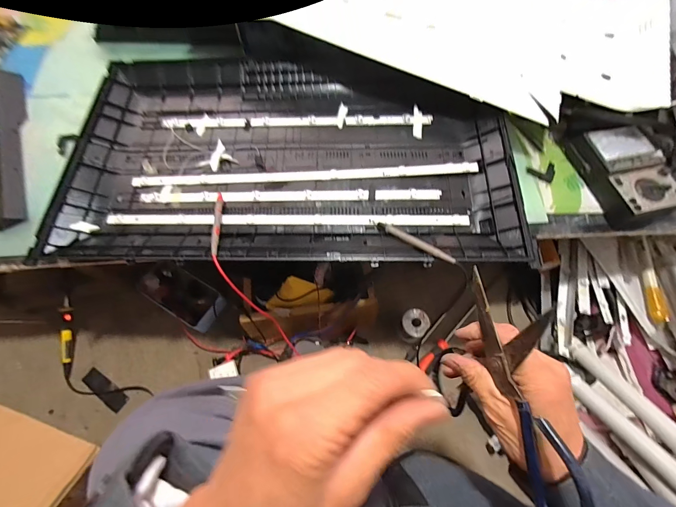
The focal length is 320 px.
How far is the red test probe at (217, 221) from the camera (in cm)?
49.6
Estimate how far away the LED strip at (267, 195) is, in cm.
53.3
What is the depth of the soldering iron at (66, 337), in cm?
69.9
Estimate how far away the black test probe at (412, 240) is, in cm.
46.9
